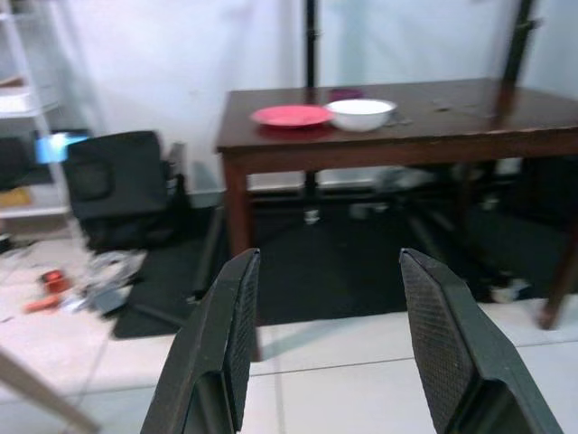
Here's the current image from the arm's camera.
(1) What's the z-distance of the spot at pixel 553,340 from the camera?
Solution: 105.0 cm, roughly.
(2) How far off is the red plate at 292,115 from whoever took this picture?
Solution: The red plate at 292,115 sits about 89.3 cm away.
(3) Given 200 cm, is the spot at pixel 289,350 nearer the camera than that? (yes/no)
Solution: Yes
